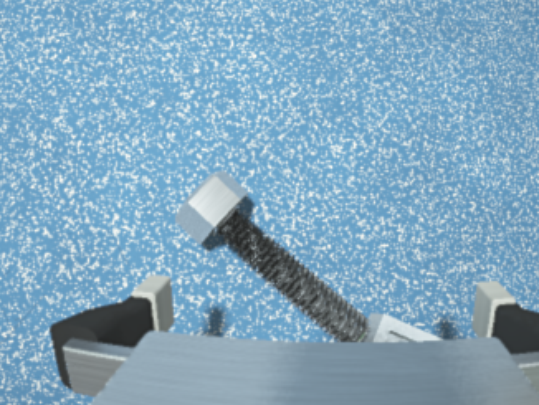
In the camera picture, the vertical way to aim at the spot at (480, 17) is up.
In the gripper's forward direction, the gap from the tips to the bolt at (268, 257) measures 2.7 inches.
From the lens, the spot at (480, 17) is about 13.3 inches away.
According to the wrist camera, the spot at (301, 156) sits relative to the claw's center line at 1.5 inches up.
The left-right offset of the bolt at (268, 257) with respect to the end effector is 1.0 inches to the left.
